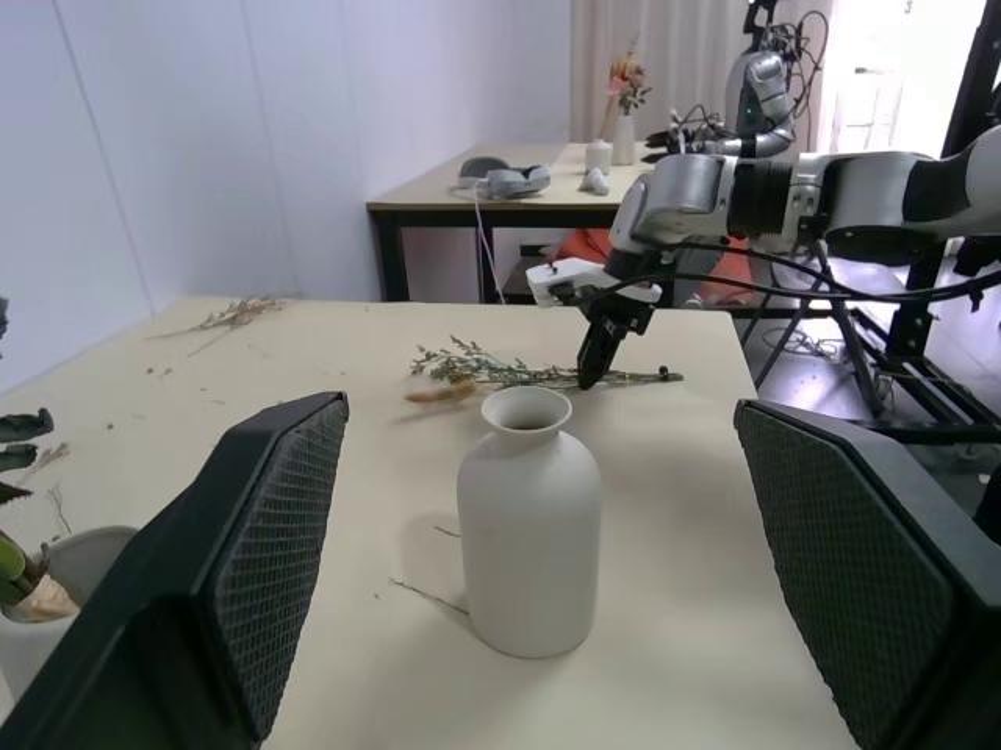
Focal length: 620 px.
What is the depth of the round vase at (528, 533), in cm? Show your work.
True span ≈ 13.9 cm
Edge pixels: (528, 386), (528, 657)
Apparent span = 657 - 386 = 271 px
Depth = focal length · true span / apparent span = 620 · 13.9 / 271 = 31.8 cm
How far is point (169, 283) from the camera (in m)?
0.845
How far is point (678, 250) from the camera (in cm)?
49.5
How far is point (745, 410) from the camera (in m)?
0.107
